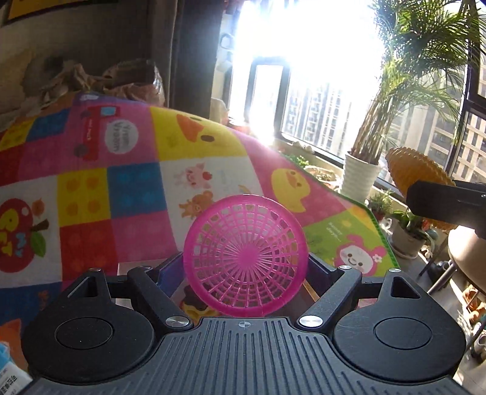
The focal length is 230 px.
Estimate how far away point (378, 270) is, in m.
0.368
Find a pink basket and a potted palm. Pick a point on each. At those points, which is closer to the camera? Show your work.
Pink basket: pixel (230, 276), depth ≈ 11.7 cm
Potted palm: pixel (414, 71), depth ≈ 104.8 cm
Depths: 11.7 < 104.8
Closer: pink basket
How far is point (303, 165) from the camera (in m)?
2.173
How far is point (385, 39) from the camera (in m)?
1.094
